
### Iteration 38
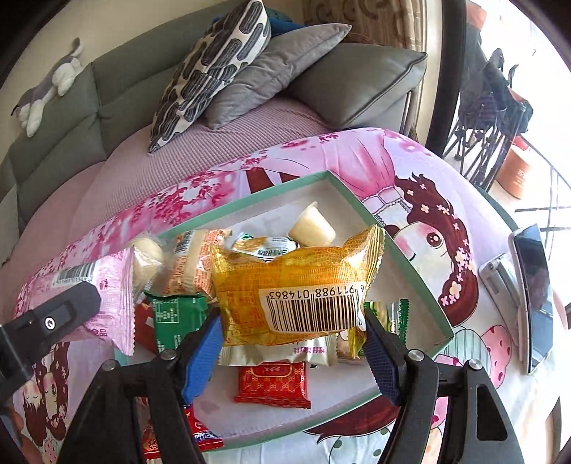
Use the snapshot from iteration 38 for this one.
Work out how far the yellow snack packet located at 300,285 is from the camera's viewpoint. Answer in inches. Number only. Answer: 3.7
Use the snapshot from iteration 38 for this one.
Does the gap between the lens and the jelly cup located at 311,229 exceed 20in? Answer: No.

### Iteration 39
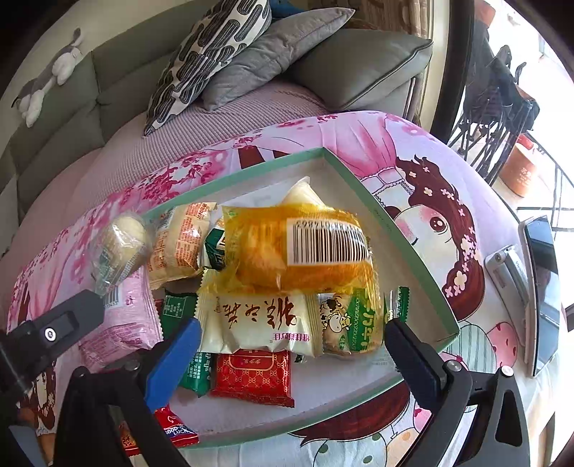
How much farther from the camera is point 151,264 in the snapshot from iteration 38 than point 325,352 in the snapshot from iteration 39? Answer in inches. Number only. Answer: 2.0
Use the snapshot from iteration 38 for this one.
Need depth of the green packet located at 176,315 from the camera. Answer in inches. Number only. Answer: 5.2
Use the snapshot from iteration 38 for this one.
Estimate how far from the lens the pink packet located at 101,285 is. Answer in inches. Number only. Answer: 3.4
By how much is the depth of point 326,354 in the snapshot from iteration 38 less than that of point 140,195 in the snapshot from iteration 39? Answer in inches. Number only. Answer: 5.0
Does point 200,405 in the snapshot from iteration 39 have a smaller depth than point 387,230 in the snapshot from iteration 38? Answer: Yes.
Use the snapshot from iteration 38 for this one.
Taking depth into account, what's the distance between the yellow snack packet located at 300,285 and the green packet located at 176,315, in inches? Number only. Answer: 3.8
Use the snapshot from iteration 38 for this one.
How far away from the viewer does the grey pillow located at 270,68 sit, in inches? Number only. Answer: 15.5
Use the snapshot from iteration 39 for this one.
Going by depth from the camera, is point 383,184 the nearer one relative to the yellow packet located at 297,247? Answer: No.
